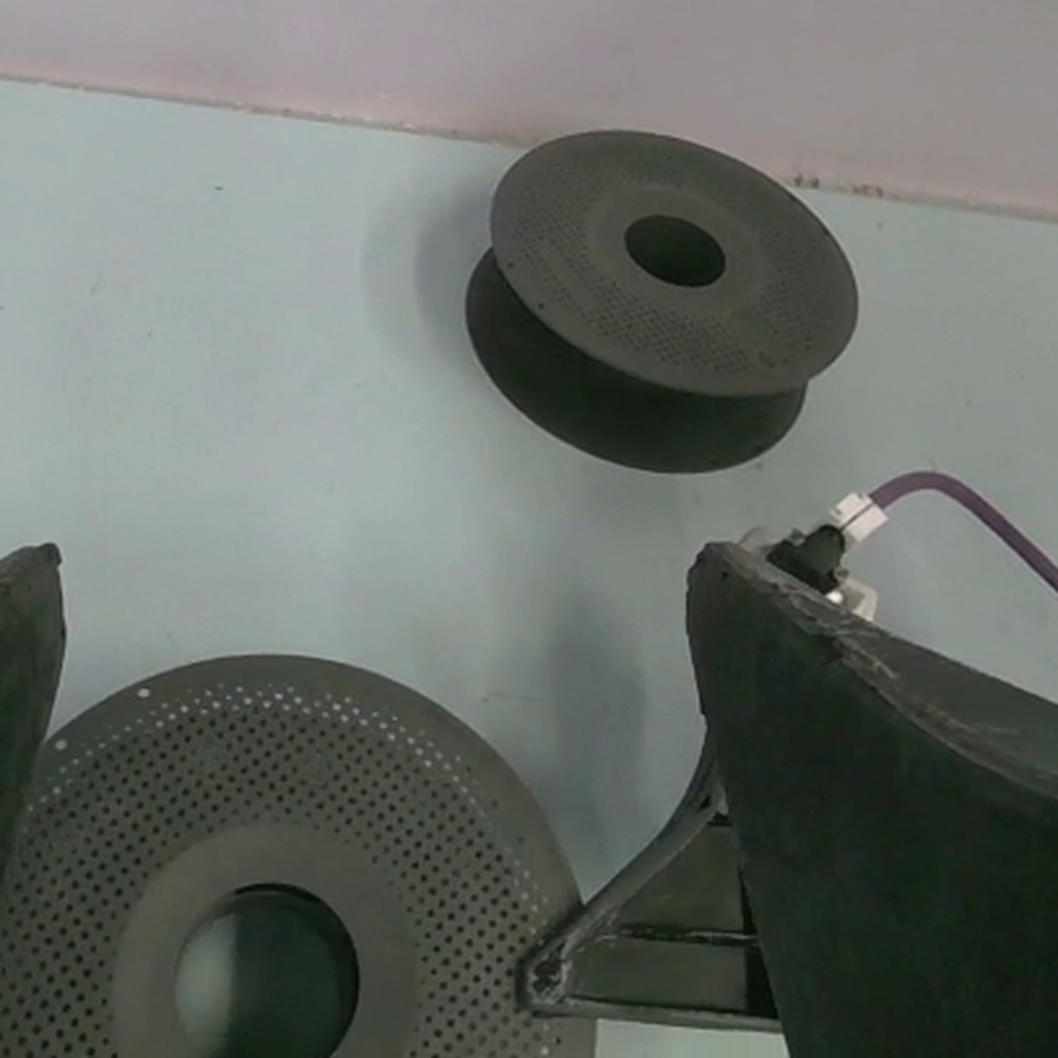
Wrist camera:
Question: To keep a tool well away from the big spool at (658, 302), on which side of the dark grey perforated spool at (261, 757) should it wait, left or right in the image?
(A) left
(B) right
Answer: A

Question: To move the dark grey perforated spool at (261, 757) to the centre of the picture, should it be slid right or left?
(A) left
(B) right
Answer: B

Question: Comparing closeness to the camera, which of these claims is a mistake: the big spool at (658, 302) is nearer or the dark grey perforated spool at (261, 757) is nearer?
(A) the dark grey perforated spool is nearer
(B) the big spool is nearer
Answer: B

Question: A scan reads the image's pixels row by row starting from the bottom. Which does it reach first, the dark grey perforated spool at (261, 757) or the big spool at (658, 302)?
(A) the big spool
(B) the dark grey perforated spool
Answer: B

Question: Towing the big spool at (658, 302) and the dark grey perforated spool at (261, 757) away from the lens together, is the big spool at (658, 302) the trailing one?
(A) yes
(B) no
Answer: B

